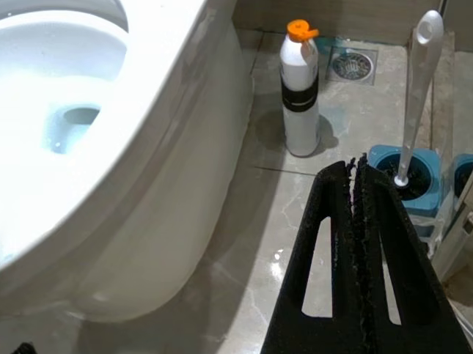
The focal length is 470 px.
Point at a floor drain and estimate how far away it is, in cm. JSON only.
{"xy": [351, 64], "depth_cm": 100.6}
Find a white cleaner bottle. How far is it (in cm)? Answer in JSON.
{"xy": [299, 49], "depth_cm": 68.1}
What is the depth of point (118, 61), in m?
0.583
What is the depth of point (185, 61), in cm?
46.8
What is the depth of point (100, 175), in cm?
38.2
